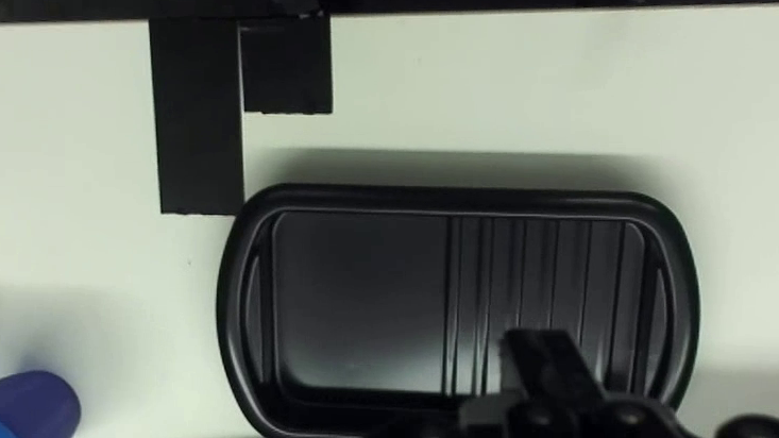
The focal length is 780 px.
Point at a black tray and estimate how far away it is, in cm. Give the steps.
Location: (380, 278)
Edges: (218, 316), (698, 316)
Size in pixels = 698 − 218 = 480 px
True size ≈ 26.1 cm
Depth = focal length × true size ÷ size in pixels = 780 × 26.1 ÷ 480 = 42.4 cm
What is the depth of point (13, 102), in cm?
45.1
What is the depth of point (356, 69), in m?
0.425
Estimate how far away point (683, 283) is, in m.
0.408
